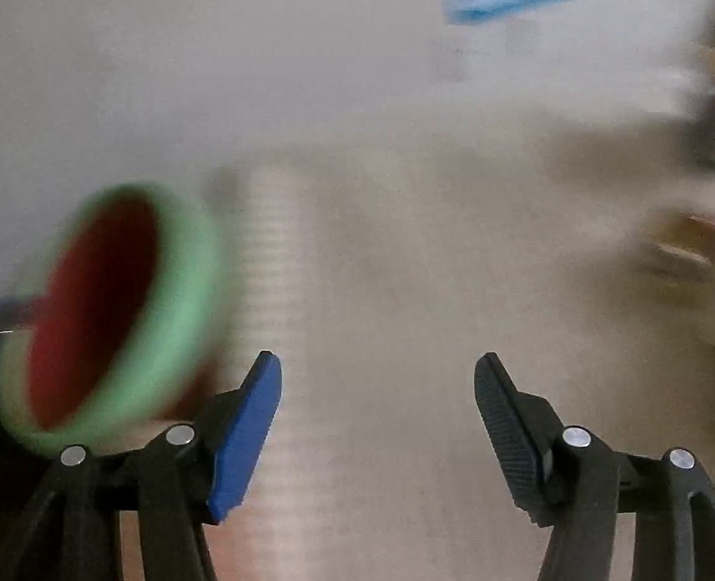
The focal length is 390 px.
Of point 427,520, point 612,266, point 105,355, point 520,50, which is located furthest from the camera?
point 520,50

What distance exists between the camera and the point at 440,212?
0.247 metres

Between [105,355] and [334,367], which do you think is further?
[105,355]

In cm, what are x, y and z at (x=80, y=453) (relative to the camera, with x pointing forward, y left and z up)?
(6.7, 6.4, -3.9)

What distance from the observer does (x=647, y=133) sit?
0.794 ft

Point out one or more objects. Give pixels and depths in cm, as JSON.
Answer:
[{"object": "bench", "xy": [408, 281], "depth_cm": 22.8}]

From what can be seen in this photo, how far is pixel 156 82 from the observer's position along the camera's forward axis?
1.128 ft

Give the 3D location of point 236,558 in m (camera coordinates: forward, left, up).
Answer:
(0.151, 0.061, -0.133)

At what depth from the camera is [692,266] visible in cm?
18.6

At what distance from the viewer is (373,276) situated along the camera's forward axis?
234 millimetres

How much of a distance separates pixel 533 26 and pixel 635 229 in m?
0.556

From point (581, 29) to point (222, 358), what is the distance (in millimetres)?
880

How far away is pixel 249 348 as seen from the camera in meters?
0.222

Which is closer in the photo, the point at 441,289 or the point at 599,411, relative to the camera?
the point at 599,411

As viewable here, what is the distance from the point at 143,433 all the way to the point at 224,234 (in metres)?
0.160

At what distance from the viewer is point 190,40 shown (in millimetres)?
327

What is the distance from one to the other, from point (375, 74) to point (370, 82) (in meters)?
0.015

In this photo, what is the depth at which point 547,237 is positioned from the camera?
0.222 m
